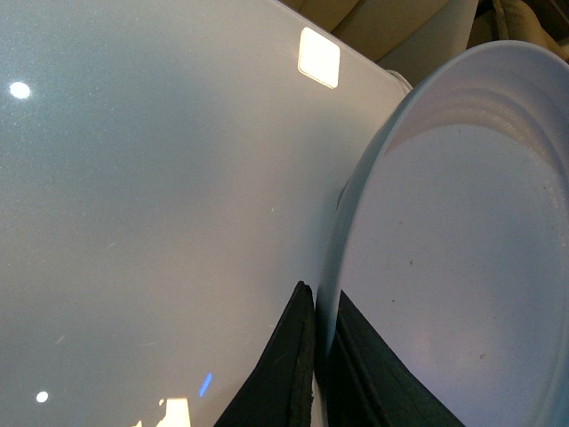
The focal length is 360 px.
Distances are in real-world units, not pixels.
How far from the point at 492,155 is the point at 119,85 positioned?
37.5 cm

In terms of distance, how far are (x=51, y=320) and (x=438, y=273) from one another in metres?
0.319

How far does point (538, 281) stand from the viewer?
0.173 m

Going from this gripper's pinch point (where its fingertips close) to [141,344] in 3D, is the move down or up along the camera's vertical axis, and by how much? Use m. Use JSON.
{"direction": "down", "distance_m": 0.102}

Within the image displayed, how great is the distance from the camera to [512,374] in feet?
0.528

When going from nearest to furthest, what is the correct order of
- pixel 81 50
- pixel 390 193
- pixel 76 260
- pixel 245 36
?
pixel 390 193
pixel 76 260
pixel 81 50
pixel 245 36

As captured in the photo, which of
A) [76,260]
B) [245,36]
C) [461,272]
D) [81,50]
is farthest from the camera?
[245,36]

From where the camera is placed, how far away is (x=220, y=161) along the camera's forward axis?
1.432 ft

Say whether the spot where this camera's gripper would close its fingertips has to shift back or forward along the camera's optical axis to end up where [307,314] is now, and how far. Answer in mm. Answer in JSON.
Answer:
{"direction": "back", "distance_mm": 19}

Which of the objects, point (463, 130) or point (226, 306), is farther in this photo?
point (226, 306)

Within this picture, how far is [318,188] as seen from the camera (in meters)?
0.517

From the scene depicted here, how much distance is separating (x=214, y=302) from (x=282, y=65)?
36.0 centimetres

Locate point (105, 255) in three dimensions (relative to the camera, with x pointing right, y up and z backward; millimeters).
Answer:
(-172, -36, -340)

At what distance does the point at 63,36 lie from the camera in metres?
0.362

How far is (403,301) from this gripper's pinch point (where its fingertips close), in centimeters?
4.3

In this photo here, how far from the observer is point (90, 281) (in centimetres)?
32.8

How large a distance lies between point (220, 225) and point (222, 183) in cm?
5.2

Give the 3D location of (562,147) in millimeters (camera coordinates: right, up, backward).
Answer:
(135, 34, -170)

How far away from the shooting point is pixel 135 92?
0.393 m

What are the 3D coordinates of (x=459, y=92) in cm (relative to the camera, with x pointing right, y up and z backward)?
(6.5, 4.6, -13.0)

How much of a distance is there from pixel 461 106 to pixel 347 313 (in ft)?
0.327

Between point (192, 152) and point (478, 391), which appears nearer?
point (478, 391)

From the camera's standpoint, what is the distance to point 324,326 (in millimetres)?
82

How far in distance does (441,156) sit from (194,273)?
308 millimetres

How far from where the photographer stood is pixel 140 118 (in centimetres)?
39.0

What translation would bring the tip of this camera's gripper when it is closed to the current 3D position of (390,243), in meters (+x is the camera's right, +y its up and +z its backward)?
(0.028, 0.013, -0.021)

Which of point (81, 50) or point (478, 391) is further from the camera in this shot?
point (81, 50)
